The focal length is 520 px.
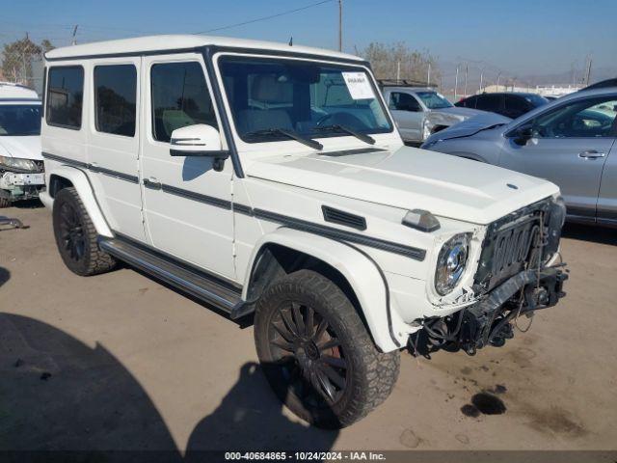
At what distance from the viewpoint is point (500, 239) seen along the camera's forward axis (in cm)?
275

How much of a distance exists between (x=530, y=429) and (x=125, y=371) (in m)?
2.59

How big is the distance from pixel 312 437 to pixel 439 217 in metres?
1.42

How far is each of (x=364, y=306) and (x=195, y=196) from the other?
1554 millimetres

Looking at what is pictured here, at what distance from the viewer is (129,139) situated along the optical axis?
13.2ft

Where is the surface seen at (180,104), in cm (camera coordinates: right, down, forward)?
(-88, -88, 356)

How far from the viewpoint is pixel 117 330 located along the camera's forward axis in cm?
408

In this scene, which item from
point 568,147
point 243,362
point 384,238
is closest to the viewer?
point 384,238

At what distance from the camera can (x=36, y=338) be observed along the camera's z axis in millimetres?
3971

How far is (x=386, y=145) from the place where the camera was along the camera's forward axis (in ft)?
13.3

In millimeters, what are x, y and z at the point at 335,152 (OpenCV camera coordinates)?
(181, -536, 3520)

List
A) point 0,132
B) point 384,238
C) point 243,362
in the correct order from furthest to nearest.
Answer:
point 0,132
point 243,362
point 384,238

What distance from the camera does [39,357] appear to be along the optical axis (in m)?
3.69

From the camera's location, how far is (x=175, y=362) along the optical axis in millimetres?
3645

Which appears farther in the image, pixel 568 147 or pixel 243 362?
pixel 568 147

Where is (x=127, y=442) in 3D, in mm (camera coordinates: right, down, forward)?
(-1000, 1166, 2855)

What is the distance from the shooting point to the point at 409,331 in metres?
2.62

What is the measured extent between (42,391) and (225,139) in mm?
1982

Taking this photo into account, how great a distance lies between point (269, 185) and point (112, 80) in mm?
2064

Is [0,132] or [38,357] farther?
[0,132]

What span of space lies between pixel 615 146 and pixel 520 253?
10.9ft

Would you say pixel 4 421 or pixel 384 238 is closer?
pixel 384 238

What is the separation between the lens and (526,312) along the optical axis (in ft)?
10.1
